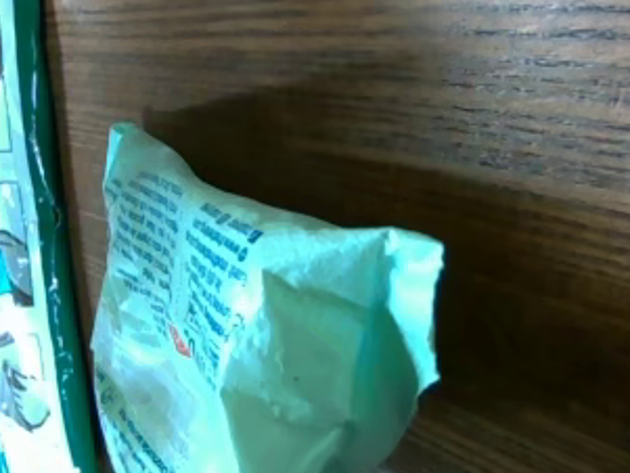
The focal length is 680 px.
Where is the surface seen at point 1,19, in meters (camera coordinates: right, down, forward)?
(-0.089, -0.061, 0.189)

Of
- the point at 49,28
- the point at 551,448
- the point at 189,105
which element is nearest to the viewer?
the point at 551,448

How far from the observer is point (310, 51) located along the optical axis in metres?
0.124

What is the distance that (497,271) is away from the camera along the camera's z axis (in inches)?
4.12

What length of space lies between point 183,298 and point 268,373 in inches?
1.33

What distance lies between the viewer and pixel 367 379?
3.46 inches

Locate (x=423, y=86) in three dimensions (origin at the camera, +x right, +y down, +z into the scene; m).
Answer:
(0.017, -0.023, 0.109)

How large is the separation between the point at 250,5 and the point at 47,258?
0.108 meters

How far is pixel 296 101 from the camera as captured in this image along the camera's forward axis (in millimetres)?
129

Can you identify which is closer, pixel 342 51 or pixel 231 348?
pixel 231 348

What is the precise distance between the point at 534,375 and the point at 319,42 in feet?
0.219

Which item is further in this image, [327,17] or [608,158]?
[327,17]

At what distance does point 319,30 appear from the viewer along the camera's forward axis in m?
0.122

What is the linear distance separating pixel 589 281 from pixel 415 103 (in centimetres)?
3.8

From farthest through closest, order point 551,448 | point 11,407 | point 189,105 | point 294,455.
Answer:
point 11,407 > point 189,105 > point 551,448 > point 294,455

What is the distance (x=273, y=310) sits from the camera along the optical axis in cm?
8.8

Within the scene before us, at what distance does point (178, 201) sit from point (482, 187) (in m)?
0.052

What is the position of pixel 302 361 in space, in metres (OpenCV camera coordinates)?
(-0.002, 0.016, 0.086)

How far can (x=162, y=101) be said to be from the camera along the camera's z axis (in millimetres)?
159

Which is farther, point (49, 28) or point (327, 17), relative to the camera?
point (49, 28)

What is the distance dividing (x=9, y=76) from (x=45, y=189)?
0.109ft

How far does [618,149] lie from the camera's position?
0.295 feet

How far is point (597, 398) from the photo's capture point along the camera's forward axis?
0.097m
